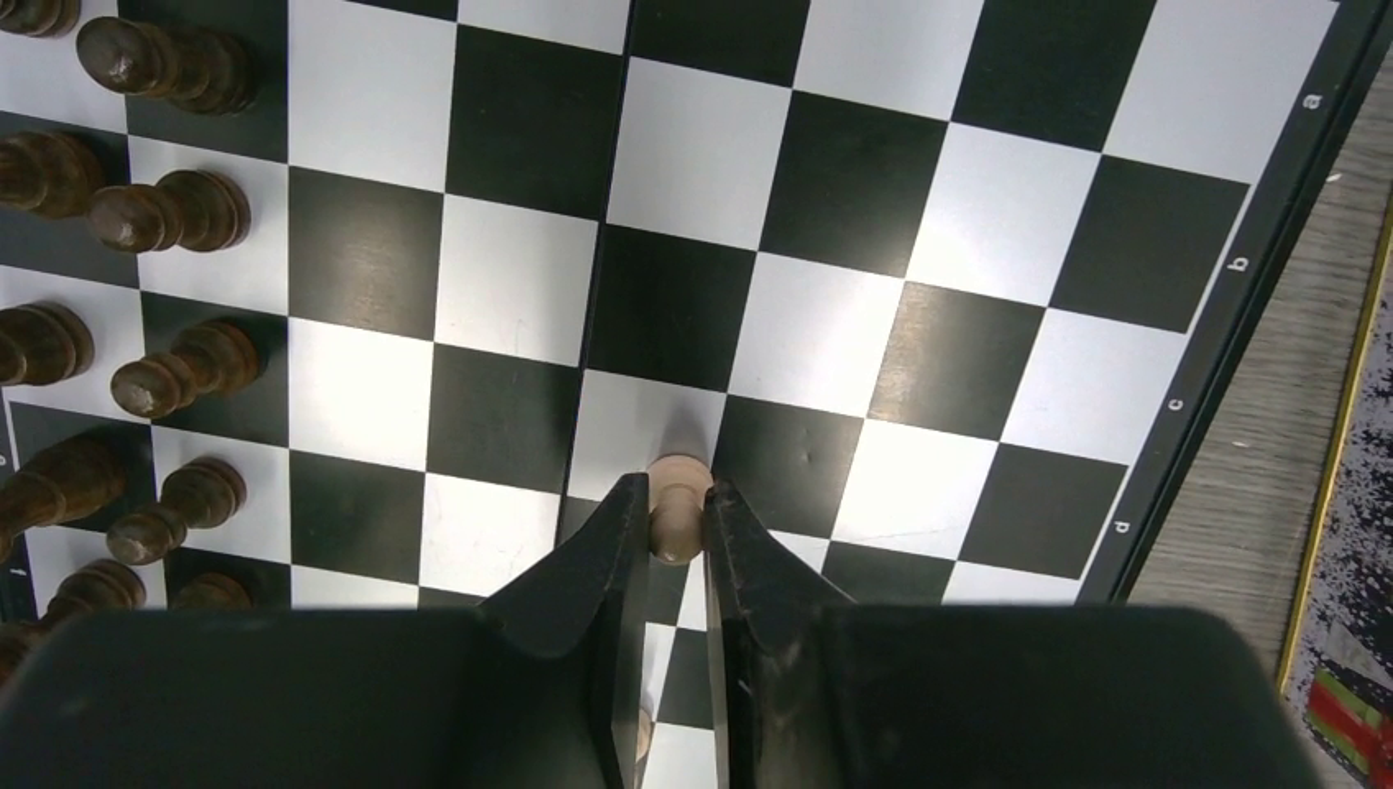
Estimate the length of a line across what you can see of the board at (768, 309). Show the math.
Physical size ≈ 25.3 cm
Edge pixels: (74, 309), (1257, 309)
Size in the image = 1257 - 74 = 1183 px
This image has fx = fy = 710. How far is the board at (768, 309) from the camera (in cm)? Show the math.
Distance from the camera = focal length · physical size / size in the image = 710 · 25.3 / 1183 = 15.2 cm
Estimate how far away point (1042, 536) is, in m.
0.169
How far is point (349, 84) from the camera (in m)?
0.136
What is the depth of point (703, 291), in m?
0.149
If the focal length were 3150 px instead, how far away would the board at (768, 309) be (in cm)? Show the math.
Distance from the camera = focal length · physical size / size in the image = 3150 · 25.3 / 1183 = 67.4 cm
